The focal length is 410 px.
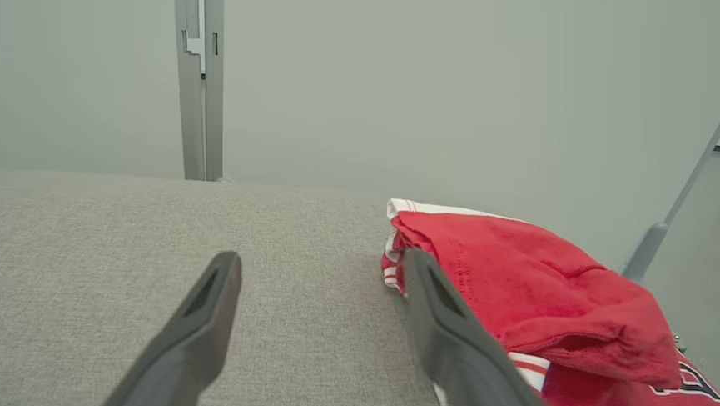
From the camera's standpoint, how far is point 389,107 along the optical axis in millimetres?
707

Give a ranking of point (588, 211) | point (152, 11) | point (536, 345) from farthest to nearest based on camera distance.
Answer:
point (588, 211), point (152, 11), point (536, 345)

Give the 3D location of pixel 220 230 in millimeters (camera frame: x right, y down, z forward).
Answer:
(-127, 25, 360)

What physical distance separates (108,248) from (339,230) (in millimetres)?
207

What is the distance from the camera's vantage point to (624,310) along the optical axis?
239 mm

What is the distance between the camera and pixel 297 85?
2.190ft

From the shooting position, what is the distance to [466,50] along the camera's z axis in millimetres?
690

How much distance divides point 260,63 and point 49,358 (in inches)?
21.12

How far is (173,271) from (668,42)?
32.73 inches

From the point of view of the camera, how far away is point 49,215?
330 mm

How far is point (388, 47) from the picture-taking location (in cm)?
66.7

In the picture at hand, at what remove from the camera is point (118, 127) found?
2.101 ft

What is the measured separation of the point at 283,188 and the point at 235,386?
0.275m

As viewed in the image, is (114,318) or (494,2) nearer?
(114,318)

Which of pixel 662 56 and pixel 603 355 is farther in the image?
pixel 662 56

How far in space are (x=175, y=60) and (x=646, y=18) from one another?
29.23 inches

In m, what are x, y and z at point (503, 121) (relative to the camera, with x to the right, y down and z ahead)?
(0.242, -0.139, 0.748)

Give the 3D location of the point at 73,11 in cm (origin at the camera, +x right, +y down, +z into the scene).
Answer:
(-42.2, -28.6, 56.5)

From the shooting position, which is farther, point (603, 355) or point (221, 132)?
point (221, 132)

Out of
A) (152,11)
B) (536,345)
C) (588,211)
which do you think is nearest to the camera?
(536,345)

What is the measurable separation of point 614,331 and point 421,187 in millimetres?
563

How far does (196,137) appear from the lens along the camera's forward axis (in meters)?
0.665

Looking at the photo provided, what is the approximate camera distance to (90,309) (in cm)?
24.6
